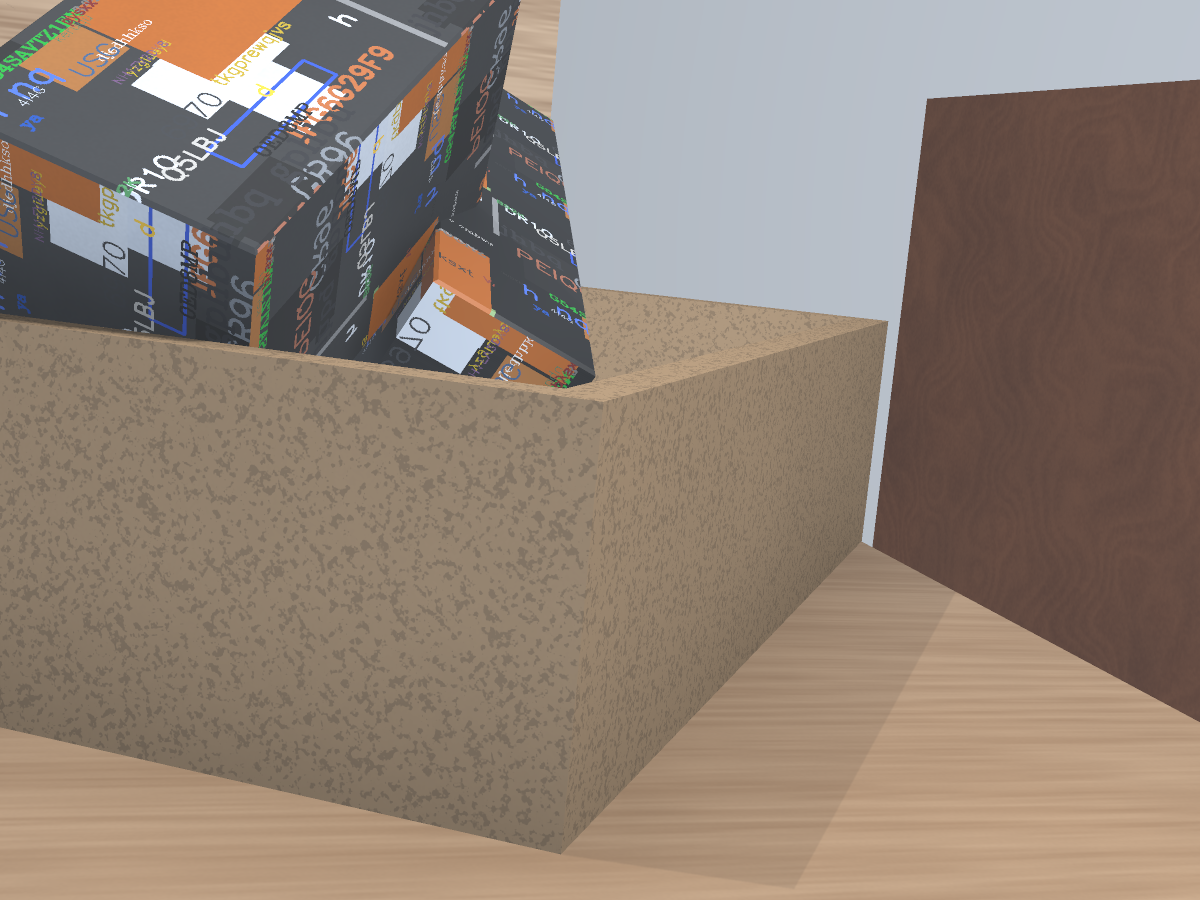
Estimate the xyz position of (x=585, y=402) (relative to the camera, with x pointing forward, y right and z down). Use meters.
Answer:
(0.252, -0.002, -0.007)

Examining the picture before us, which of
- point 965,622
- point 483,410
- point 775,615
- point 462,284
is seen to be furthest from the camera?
point 965,622

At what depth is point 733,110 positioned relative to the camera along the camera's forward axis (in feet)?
14.575

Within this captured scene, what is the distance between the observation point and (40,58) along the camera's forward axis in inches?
11.59

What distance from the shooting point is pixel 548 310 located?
14.49 inches

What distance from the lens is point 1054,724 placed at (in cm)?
35.9

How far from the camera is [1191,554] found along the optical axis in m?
0.723

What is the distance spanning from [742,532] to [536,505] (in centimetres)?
11.4

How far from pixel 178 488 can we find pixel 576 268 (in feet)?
0.507

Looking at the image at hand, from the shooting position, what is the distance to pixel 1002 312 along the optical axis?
0.889 metres

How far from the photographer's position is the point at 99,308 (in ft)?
0.981

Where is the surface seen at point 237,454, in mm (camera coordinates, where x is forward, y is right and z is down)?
(274, -62, 1)

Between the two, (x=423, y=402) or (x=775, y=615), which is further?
(x=775, y=615)

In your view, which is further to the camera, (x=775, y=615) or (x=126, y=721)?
(x=775, y=615)

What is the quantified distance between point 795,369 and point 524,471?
15.2 cm

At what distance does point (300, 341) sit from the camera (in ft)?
1.034

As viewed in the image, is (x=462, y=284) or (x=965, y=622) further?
(x=965, y=622)

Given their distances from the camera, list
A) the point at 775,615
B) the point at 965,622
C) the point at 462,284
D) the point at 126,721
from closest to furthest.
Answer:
the point at 126,721 < the point at 462,284 < the point at 775,615 < the point at 965,622

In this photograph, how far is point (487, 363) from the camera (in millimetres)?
351

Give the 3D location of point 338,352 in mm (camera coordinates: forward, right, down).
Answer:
(342, -56, -21)

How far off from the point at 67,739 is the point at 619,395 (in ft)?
0.398

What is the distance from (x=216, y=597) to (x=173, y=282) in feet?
0.186

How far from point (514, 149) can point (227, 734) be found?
0.232 m
